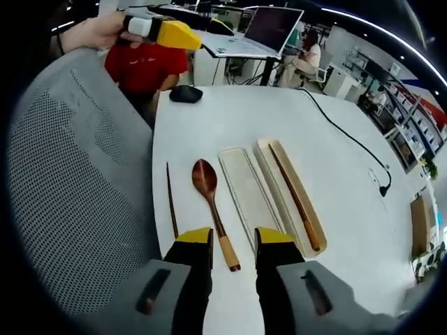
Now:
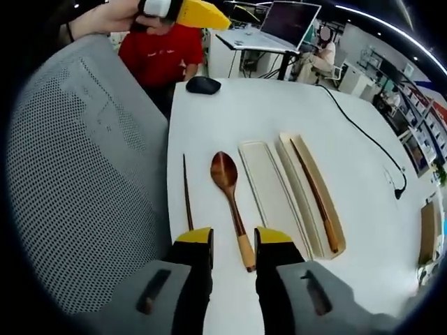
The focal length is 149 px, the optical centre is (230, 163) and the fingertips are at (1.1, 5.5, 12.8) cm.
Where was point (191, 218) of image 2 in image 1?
[176, 222]
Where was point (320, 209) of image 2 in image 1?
[300, 211]
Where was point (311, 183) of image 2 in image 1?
[289, 185]
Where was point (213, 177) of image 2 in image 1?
[194, 183]
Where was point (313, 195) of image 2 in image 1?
[292, 198]
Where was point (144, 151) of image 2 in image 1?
[129, 159]
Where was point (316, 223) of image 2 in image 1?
[295, 224]
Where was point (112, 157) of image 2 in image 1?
[98, 164]
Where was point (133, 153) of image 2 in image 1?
[118, 161]
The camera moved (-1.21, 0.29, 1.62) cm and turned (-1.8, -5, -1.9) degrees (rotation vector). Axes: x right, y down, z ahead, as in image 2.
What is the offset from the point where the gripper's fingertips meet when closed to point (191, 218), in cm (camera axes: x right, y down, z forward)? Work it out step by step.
Match in image 1: (176, 222)
Lens distortion: small
With the camera's turn undone = (176, 222) rotated by (1.8, 5, 1.9) degrees = (189, 214)
Shift in y = 214 - 218 = -4 px, too small to triangulate
Estimated depth ≈ 19.2 cm
Right of the camera ≈ -5.4 cm
Down from the camera ≈ 7.8 cm
Offset = (right, down, depth) - fingertips = (-5.4, 7.8, 19.2) - (1.1, 5.5, 12.8) = (-6.5, 2.3, 6.4) cm
Is that point where the fingertips would close? no
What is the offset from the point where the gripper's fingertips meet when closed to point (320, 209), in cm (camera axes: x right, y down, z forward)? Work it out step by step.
Match in image 1: (300, 211)
Lens distortion: too large to triangulate
Estimated depth ≈ 20.0 cm
Right of the camera ≈ 14.7 cm
Down from the camera ≈ 7.6 cm
Offset = (right, down, depth) - fingertips = (14.7, 7.6, 20.0) - (1.1, 5.5, 12.8) = (13.6, 2.1, 7.2) cm
Is that point where the fingertips would close? no
